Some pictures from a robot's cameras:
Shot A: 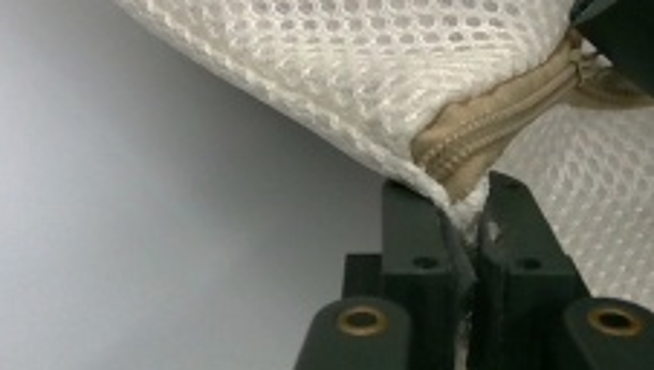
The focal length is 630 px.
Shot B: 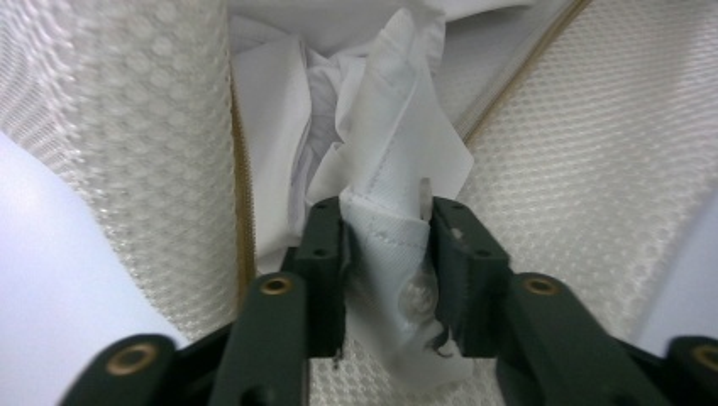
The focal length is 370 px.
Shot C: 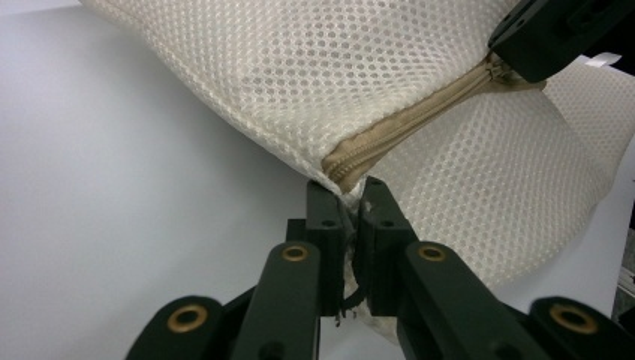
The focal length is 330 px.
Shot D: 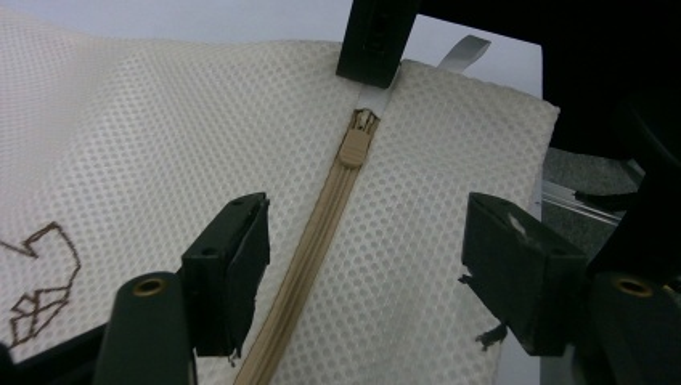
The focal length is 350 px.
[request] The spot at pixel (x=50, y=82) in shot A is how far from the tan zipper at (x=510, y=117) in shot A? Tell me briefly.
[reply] approx 0.162 metres
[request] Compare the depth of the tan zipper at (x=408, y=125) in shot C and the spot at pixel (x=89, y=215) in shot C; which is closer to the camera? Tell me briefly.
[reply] The tan zipper at (x=408, y=125) in shot C, it seems.
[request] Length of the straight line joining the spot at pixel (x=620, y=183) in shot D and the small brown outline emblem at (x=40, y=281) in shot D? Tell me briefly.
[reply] About 1.618 metres, straight-line.
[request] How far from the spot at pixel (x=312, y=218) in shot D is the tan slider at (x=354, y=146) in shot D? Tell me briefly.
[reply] Roughly 0.035 metres.
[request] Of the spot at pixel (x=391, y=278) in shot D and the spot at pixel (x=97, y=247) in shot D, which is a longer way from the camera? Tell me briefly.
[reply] The spot at pixel (x=97, y=247) in shot D lies farther out.
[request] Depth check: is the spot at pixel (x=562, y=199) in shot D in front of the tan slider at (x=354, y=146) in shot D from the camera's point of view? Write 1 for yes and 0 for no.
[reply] 0
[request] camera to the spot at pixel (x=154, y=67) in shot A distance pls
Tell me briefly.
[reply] I'd estimate 0.217 metres.
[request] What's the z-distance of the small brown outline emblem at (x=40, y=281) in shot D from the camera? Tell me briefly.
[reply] 0.142 metres from the camera.
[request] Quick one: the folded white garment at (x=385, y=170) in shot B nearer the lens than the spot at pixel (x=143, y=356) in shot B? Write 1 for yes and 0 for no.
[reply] 0
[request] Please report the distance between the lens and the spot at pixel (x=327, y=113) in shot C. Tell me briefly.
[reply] Around 0.106 metres.
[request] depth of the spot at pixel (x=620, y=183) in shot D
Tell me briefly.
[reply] Maybe 1.273 metres.
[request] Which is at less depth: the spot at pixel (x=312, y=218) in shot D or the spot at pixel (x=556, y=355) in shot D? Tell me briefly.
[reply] Looks like the spot at pixel (x=556, y=355) in shot D.
